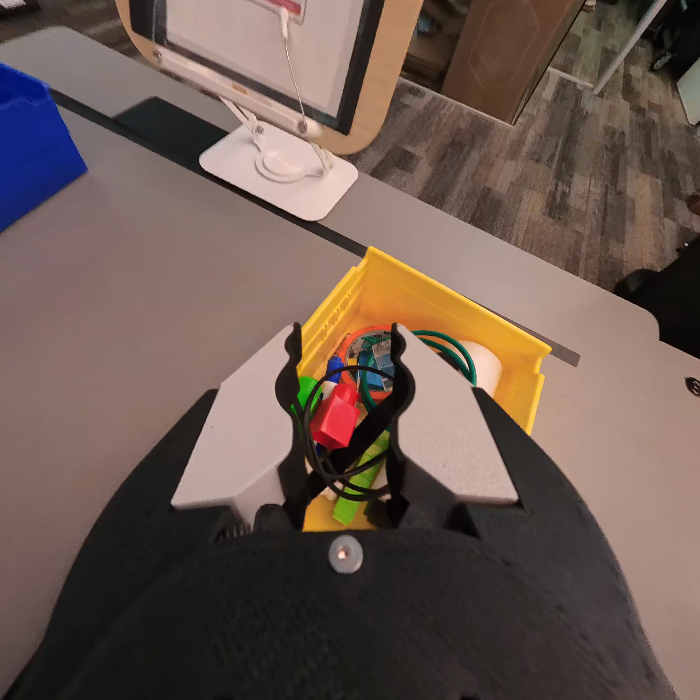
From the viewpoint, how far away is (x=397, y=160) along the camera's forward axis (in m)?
1.76

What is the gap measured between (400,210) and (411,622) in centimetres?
53.5

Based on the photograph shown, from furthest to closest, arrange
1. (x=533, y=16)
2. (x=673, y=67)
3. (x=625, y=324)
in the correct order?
1. (x=673, y=67)
2. (x=533, y=16)
3. (x=625, y=324)

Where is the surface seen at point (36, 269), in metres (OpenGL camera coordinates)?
(-0.374, 0.096, -0.351)

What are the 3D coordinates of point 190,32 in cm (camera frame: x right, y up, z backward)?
(-17.4, 34.6, -32.0)

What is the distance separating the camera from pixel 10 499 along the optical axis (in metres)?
0.26

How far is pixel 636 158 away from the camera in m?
2.21

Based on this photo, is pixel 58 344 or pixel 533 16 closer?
pixel 58 344

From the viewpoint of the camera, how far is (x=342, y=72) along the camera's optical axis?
0.963 feet

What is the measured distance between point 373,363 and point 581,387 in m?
0.30

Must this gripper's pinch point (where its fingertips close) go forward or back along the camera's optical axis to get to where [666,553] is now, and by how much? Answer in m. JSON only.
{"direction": "forward", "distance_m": 0.173}

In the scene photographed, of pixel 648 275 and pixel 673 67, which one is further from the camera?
pixel 673 67

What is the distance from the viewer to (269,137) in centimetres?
51.0

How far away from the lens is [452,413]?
0.08 m

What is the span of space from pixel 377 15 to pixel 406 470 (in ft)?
1.25

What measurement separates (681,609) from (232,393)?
509mm

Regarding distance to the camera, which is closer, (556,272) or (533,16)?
(556,272)

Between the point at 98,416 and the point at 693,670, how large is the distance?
25.00 inches

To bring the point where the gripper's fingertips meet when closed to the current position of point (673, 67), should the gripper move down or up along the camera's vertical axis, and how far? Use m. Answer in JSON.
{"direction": "up", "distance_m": 2.973}

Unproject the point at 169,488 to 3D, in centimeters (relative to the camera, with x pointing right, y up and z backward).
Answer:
(-4.0, -3.1, -6.5)

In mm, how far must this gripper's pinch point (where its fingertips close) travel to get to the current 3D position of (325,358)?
205

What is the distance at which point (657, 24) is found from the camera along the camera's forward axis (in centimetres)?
337.8

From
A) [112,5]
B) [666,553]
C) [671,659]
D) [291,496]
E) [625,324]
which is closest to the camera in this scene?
[291,496]

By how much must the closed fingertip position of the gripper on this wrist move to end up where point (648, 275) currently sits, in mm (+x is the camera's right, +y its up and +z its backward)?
(1537, 373, -1359)

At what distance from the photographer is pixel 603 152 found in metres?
2.17

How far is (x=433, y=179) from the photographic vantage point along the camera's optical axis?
1.73 m

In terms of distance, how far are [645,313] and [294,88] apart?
0.61 m
